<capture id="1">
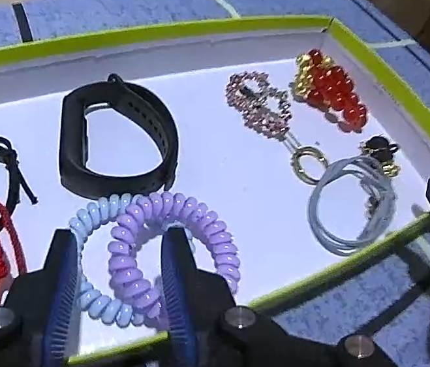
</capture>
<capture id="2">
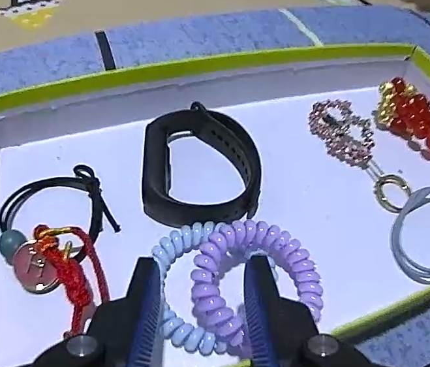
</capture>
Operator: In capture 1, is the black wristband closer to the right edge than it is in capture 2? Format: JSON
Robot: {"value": "no"}
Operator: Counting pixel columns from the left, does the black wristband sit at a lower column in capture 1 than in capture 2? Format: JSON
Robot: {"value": "yes"}
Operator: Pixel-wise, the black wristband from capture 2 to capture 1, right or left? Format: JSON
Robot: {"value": "left"}
